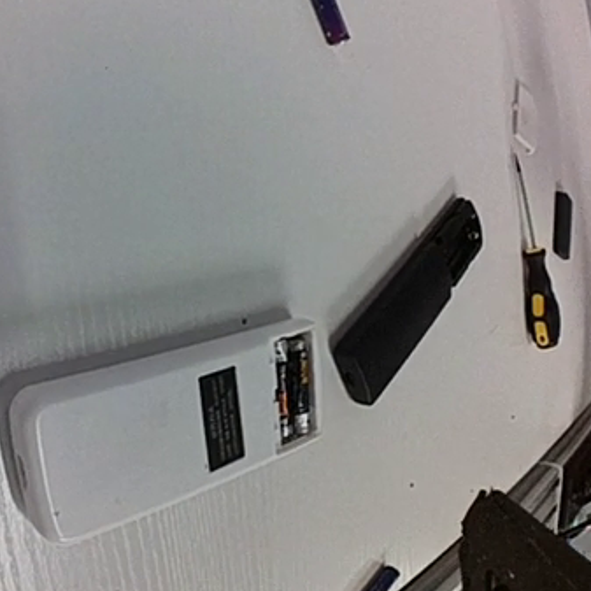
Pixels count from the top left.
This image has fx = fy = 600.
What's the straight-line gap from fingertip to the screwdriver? About 0.413 m
